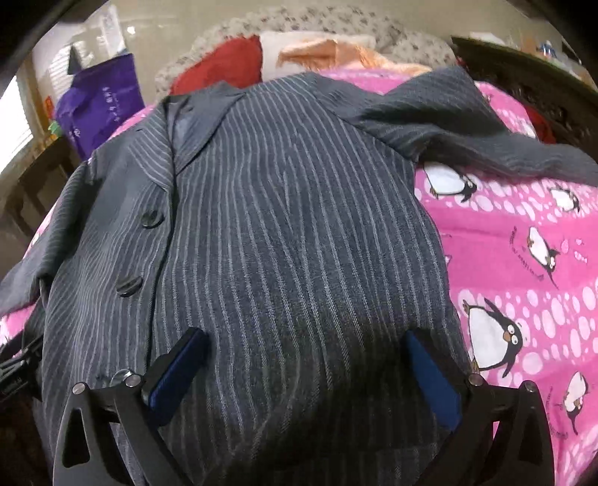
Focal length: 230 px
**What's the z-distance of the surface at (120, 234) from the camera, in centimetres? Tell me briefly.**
Measured from the camera, the surface at (120, 234) is 15.9 cm away.

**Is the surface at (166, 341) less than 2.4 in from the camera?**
nope

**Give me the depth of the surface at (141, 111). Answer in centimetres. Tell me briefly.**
The distance between the lens and the surface at (141, 111) is 31.1 cm.

